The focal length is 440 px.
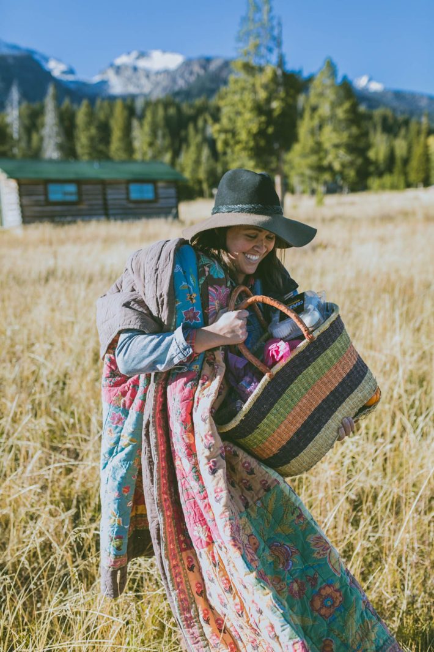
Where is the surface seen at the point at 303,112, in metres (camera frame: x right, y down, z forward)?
(11.03, -27.19, 56.53)

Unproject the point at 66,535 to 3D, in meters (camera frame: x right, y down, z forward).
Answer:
(-0.72, 1.00, 2.11)

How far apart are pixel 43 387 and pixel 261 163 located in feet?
57.9

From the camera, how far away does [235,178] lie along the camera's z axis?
152 cm

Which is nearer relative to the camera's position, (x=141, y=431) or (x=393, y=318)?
(x=141, y=431)

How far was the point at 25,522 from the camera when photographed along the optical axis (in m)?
2.11

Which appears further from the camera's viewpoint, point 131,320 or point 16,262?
point 16,262

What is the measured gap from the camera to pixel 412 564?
6.29 ft

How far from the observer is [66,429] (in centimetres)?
258

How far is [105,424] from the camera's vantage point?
1.52 meters

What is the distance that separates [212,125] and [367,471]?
65.3ft

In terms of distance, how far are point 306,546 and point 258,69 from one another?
20.3m

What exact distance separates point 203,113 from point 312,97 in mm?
40622

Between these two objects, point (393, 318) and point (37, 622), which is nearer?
point (37, 622)

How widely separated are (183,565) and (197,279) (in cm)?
90

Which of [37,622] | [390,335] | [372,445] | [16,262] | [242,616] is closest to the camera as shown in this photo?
[242,616]

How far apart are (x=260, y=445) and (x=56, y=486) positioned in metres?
1.35

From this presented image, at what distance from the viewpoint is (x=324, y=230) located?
12430 mm

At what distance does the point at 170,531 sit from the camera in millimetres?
1363

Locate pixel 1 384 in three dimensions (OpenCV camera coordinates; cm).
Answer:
(-146, 40, 301)

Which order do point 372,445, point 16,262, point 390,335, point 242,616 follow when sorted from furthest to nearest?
point 16,262, point 390,335, point 372,445, point 242,616

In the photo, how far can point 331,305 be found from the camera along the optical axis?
152cm

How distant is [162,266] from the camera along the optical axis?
4.47 ft
